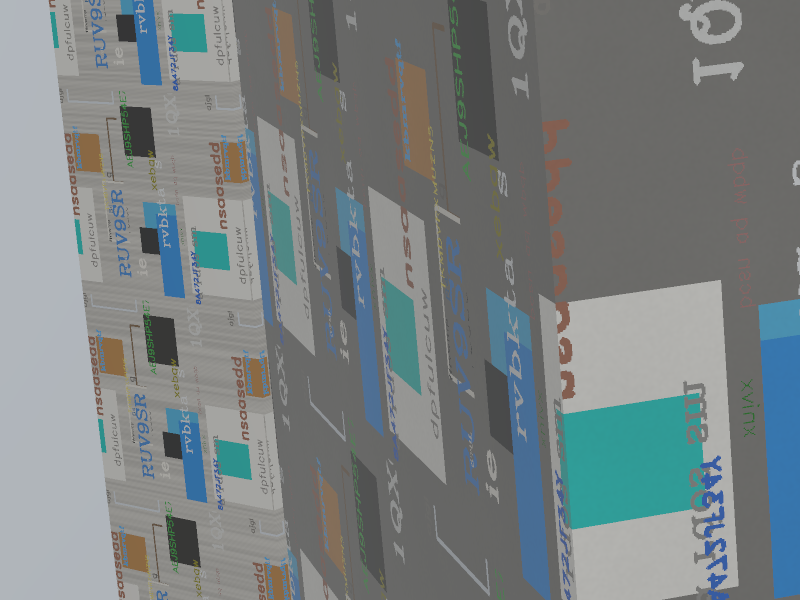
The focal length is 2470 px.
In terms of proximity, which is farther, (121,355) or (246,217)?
(121,355)

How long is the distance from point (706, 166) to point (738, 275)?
0.015 metres

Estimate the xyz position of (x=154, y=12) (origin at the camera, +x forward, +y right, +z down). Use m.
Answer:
(0.576, -0.057, -0.067)

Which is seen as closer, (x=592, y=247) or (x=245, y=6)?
(x=592, y=247)

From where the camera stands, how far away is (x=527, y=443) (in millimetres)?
339

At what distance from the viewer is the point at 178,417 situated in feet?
1.977

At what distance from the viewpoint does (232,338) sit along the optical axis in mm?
583

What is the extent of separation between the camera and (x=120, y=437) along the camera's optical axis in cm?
61.9

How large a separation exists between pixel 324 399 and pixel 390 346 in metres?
0.062

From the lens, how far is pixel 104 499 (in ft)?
3.460

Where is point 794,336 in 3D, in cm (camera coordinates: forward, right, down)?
(32.6, 5.2, 0.5)

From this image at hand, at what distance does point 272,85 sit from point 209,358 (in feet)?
0.419

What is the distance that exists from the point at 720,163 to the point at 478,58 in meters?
0.038

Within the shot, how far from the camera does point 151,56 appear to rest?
1.902 feet

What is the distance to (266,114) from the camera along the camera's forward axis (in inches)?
19.18

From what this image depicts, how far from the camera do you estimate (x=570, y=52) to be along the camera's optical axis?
311 mm

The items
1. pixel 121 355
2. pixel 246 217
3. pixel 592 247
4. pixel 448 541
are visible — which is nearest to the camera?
pixel 592 247

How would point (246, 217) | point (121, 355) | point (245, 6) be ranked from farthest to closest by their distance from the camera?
point (121, 355) → point (246, 217) → point (245, 6)

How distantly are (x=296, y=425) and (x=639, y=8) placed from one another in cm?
20.7

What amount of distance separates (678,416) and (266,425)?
26.8 centimetres

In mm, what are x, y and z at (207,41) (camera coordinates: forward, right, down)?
(566, -44, -59)

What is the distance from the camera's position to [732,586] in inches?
13.05
